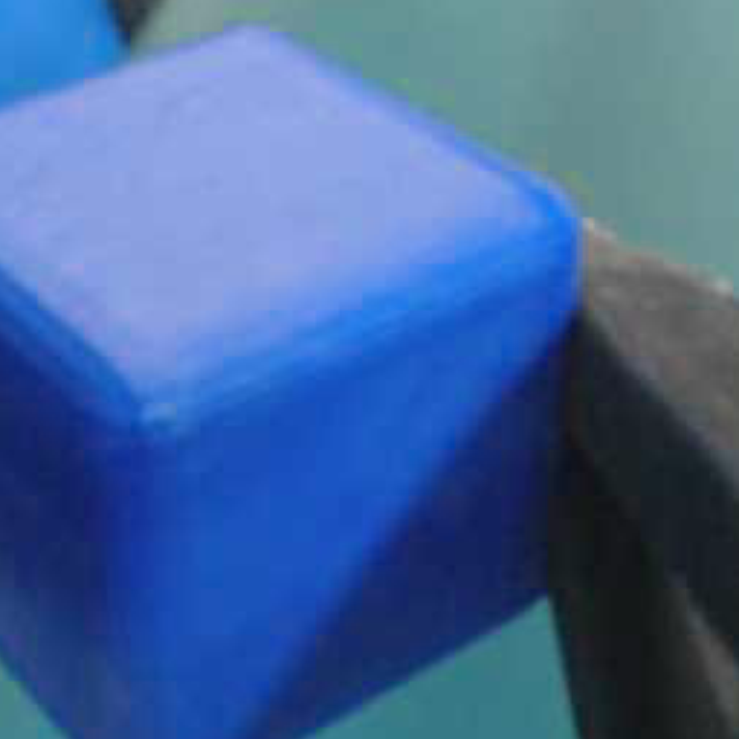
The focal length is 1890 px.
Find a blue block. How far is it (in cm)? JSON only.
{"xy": [210, 436], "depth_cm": 11.1}
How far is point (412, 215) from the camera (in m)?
0.126
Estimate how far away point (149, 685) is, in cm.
12.0
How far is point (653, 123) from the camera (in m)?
0.739
